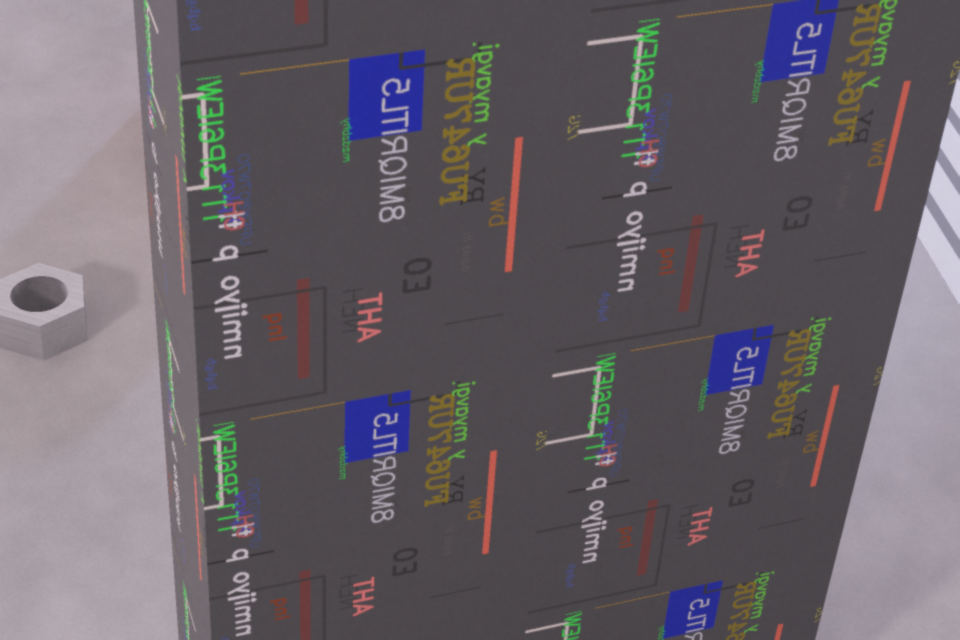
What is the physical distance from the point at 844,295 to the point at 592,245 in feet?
0.258

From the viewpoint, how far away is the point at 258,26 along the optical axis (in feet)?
1.286

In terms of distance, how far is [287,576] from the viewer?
1.642 feet

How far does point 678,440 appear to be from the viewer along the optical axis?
1.689 ft

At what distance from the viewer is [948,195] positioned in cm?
213.7

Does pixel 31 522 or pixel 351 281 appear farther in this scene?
pixel 31 522

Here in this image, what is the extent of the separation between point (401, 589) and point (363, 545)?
0.075ft

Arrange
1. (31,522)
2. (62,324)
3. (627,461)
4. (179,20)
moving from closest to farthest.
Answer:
(179,20), (627,461), (31,522), (62,324)

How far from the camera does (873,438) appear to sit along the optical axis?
0.707 meters

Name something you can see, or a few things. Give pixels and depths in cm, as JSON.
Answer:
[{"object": "nut", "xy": [48, 324], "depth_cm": 70.6}]

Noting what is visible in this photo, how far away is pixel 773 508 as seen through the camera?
0.547m

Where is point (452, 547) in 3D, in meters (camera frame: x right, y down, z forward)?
(-0.007, 0.060, 0.514)

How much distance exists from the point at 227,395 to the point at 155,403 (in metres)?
0.254

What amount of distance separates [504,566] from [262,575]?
0.225ft

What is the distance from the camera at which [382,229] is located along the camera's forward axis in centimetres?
43.6

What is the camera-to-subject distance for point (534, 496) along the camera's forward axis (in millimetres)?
511

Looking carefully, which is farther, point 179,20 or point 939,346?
point 939,346

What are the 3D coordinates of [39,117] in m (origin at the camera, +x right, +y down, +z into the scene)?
(-0.189, -0.087, 0.832)
